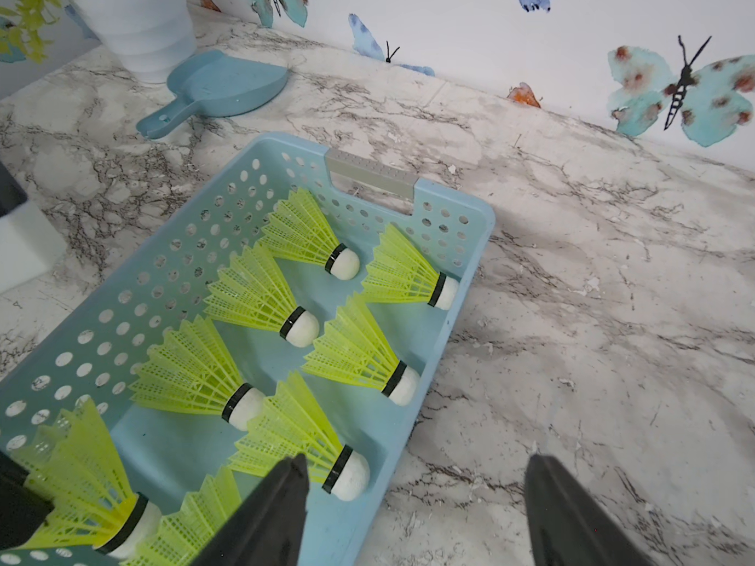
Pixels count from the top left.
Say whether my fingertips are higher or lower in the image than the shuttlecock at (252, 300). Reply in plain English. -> In the image, the fingertips appear lower than the shuttlecock at (252, 300).
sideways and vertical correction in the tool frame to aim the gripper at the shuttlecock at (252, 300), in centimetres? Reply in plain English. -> The sideways and vertical offset from the gripper's axis to the shuttlecock at (252, 300) is 11.8 cm to the left and 5.3 cm down.
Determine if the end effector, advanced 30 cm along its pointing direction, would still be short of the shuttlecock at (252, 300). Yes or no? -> no
